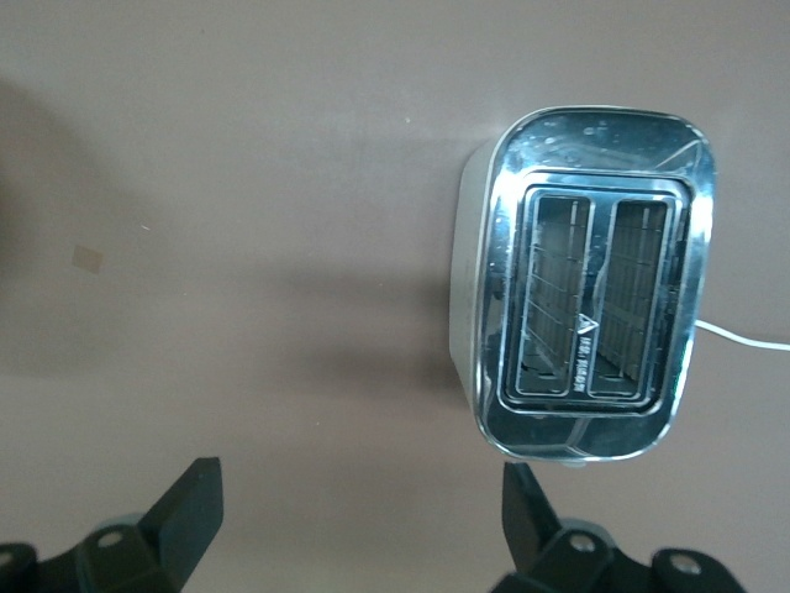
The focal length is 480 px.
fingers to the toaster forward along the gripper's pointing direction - 17 cm
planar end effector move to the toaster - Right: 15 cm / up: 3 cm
